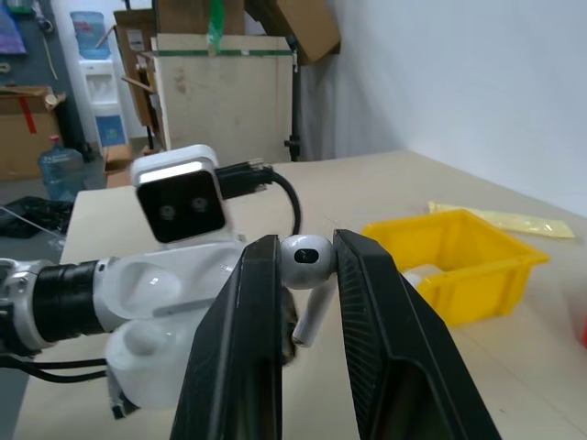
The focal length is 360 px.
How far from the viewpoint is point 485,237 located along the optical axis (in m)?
0.422

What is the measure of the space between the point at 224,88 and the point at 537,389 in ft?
3.289

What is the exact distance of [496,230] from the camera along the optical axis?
0.412m

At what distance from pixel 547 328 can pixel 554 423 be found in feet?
0.387

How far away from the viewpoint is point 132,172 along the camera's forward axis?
0.181m

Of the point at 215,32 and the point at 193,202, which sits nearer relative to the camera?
the point at 193,202

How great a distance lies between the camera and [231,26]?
100.0 cm

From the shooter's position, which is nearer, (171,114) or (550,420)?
(550,420)

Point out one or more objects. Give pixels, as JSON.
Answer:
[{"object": "blue water-cooler bottle", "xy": [93, 22]}]

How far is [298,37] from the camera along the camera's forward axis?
1.094 metres

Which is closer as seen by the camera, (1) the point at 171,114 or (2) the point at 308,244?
(2) the point at 308,244

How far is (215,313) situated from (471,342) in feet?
1.193

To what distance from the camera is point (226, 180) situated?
0.193 m

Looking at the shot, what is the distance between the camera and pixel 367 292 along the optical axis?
2.71 inches

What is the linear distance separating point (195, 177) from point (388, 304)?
0.133 m

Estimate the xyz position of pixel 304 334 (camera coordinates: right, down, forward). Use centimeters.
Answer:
(0.6, 3.9, 12.4)

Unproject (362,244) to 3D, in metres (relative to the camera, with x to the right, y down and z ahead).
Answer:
(0.018, 0.006, 0.086)

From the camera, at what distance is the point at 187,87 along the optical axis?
3.340ft
